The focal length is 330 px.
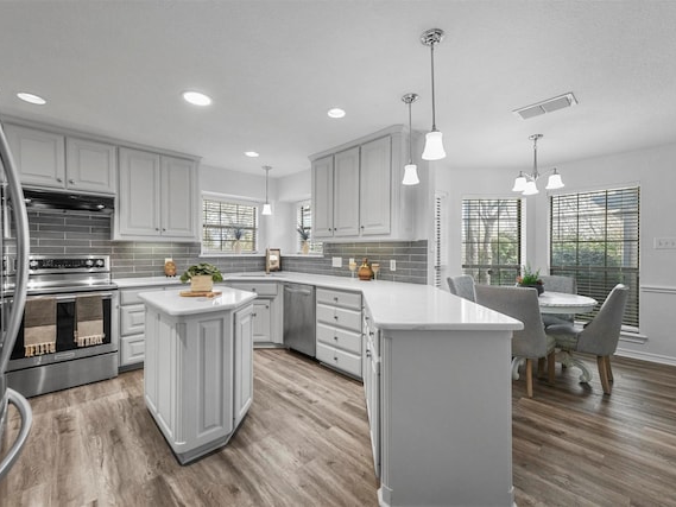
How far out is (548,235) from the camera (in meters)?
4.47

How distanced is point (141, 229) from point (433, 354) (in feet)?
11.3

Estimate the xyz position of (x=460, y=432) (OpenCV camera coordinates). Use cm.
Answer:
(56, 83, 150)

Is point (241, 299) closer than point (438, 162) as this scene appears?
Yes

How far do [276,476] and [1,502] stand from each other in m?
1.31

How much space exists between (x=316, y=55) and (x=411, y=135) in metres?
1.41

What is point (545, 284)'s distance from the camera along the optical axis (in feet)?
12.4

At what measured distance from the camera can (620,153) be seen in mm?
3888

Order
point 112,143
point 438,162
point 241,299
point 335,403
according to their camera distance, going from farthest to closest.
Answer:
point 438,162 > point 112,143 > point 335,403 > point 241,299

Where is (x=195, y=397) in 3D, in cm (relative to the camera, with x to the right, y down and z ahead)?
(-82, 82, 186)

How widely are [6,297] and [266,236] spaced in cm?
439

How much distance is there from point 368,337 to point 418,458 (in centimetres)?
80

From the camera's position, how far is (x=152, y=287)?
11.1ft

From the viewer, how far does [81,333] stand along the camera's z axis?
9.55ft

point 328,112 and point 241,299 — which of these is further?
point 328,112

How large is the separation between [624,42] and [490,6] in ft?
2.95

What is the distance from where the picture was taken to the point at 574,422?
2.33m

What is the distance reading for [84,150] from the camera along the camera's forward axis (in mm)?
3240

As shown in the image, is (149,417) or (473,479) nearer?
(473,479)

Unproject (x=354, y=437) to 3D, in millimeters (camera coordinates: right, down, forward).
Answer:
(108, 1197, 2120)

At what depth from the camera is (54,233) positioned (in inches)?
129

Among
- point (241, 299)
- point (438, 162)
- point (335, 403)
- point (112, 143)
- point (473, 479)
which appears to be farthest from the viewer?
point (438, 162)

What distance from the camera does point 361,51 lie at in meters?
1.90
